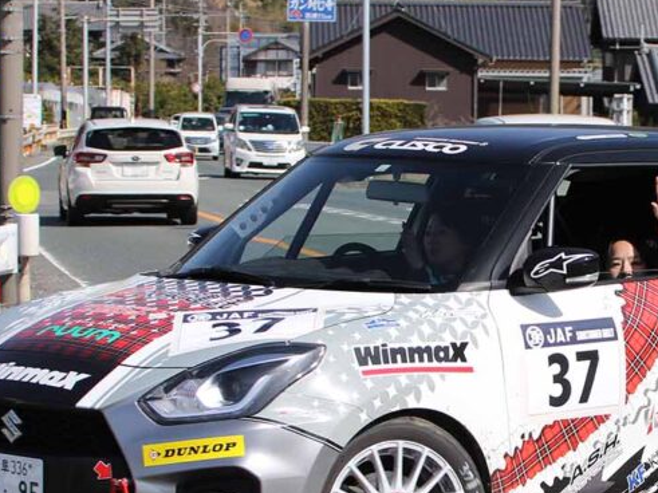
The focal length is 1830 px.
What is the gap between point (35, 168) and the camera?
5351cm

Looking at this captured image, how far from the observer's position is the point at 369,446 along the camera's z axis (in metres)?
5.85

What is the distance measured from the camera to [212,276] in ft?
22.4

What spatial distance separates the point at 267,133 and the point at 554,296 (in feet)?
135

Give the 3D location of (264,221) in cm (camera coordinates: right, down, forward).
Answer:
(-25, -10, 718)

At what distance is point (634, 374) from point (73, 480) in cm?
201

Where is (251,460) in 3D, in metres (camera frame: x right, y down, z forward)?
(-0.24, 0.66, 5.66)

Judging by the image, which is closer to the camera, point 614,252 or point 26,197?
point 614,252

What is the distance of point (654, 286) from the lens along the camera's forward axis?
6620 millimetres

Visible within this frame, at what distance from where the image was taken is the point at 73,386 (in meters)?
5.82

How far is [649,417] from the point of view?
21.2 feet

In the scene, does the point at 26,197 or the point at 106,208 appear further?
the point at 106,208

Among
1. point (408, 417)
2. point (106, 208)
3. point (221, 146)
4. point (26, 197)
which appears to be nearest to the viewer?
point (408, 417)

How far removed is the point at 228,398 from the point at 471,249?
1.16 metres

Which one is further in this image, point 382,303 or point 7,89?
point 7,89

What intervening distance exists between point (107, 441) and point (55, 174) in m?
43.4

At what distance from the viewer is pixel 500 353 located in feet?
20.2

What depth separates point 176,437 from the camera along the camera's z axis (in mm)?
5674

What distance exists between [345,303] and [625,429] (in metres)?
1.12

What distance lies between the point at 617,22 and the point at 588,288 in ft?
224

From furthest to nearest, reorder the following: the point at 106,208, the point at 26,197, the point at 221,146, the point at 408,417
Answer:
the point at 221,146 > the point at 106,208 > the point at 26,197 > the point at 408,417

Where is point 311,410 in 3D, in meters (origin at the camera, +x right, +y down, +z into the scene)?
(-0.05, 0.52, 5.74)

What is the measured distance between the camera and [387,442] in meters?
5.89
